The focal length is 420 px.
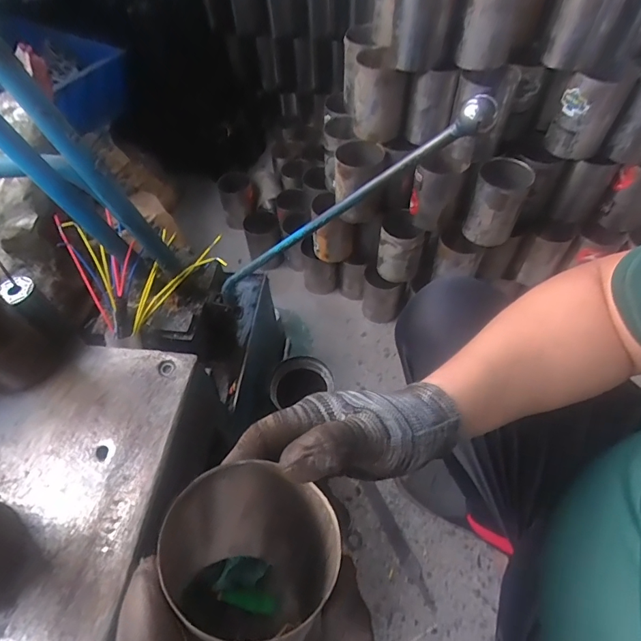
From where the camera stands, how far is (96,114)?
1006 millimetres

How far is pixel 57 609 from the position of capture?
1.122ft

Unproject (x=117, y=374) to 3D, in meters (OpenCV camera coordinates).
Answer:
(-0.225, 0.059, 0.469)

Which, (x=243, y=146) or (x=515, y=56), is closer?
(x=515, y=56)

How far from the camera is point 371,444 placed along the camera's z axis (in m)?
0.25

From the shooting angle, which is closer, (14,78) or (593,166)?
(14,78)

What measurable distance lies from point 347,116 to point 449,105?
0.679ft

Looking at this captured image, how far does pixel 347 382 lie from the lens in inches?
38.52

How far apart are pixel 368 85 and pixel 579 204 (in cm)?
44.8

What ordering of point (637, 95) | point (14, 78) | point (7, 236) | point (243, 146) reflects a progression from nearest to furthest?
1. point (14, 78)
2. point (7, 236)
3. point (637, 95)
4. point (243, 146)

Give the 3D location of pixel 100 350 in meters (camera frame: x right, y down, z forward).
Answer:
(-0.258, 0.036, 0.496)

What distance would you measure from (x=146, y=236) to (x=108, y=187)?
0.08 m

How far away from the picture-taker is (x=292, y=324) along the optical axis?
102.2 cm

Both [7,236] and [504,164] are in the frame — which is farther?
[504,164]

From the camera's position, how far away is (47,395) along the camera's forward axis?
456 millimetres

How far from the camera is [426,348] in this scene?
468mm

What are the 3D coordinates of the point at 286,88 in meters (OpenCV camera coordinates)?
(-0.113, -0.762, 1.388)

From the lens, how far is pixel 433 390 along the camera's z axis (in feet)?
1.04

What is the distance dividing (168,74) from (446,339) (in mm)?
1198

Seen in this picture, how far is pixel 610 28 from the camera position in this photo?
0.65 metres

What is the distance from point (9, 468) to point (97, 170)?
1.040ft

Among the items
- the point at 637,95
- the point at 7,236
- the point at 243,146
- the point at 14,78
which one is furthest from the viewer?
the point at 243,146

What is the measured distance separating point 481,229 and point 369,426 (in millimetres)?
625
